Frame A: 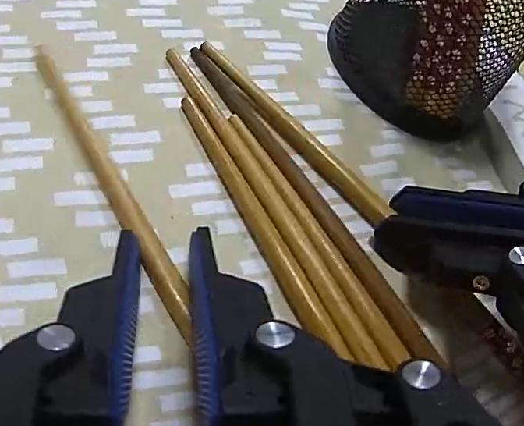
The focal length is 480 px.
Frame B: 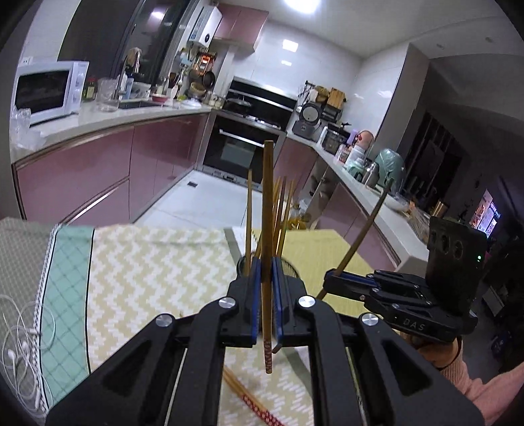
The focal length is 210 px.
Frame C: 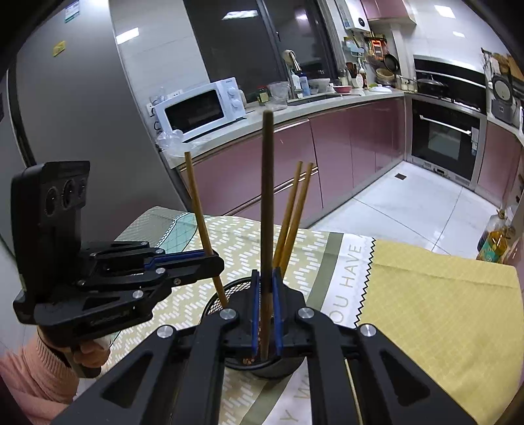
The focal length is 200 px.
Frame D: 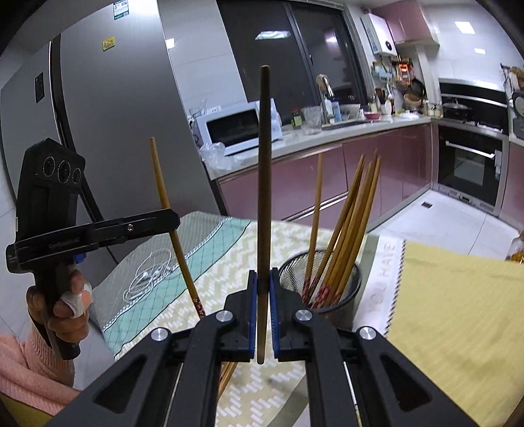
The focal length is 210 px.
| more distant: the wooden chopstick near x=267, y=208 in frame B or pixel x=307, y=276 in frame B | pixel x=307, y=276 in frame B |
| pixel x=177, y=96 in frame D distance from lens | 637 millimeters |
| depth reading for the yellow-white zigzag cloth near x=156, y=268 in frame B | 307 millimeters |
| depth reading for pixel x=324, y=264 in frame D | 224 millimeters |
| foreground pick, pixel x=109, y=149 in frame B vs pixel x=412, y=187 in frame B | pixel x=109, y=149 in frame B |
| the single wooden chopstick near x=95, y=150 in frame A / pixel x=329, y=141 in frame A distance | 83 millimeters |
